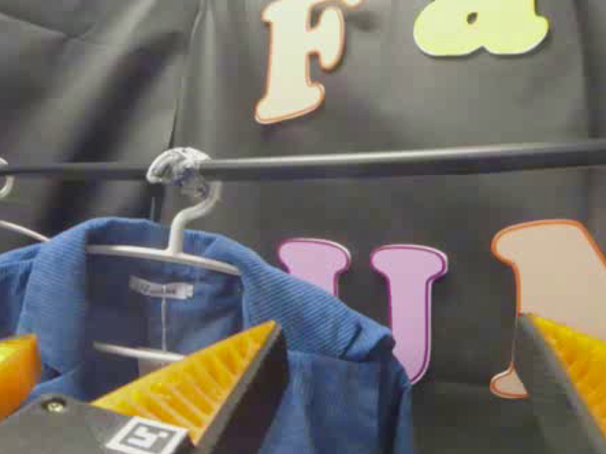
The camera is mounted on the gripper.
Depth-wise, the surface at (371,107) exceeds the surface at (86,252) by 41.1 centimeters.
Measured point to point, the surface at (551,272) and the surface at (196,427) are 53.5 centimeters apart.
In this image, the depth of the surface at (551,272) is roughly 50.2 centimeters.
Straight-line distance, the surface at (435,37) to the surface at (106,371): 73.8 centimeters.
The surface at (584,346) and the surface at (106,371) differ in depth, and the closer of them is the surface at (584,346).
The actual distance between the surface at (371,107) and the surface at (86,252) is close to 56.1 centimeters.
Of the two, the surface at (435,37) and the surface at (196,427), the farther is the surface at (435,37).
